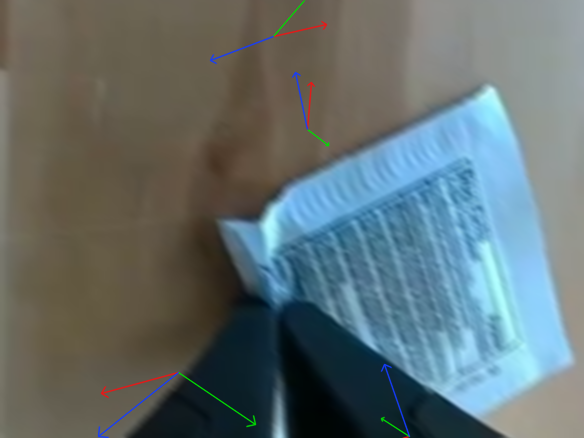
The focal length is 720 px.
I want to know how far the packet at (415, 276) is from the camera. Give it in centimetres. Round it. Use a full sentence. In camera coordinates, the packet at (415, 276) has a depth of 11 cm.
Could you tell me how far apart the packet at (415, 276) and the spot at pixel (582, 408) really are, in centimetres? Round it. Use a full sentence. The distance from the packet at (415, 276) to the spot at pixel (582, 408) is 5 cm.
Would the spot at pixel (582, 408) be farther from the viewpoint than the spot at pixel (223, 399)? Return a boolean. true
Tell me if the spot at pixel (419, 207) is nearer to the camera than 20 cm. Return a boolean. true
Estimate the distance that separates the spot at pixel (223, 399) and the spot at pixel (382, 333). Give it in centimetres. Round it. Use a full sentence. The distance from the spot at pixel (223, 399) to the spot at pixel (382, 333) is 4 cm.
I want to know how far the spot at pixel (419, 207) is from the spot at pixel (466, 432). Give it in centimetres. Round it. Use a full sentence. A string stretched from the spot at pixel (419, 207) to the spot at pixel (466, 432) would measure 4 cm.
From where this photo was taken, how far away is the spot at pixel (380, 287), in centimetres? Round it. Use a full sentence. Seen from the camera, the spot at pixel (380, 287) lies at a depth of 11 cm.
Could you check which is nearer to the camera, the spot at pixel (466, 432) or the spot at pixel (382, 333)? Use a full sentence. Of the spot at pixel (466, 432) and the spot at pixel (382, 333), nearest the camera position is the spot at pixel (466, 432).
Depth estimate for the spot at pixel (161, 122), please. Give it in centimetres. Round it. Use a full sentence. The spot at pixel (161, 122) appears at a camera distance of 9 cm.
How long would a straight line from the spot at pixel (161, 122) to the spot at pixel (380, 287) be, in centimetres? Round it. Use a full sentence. A string stretched from the spot at pixel (161, 122) to the spot at pixel (380, 287) would measure 4 cm.
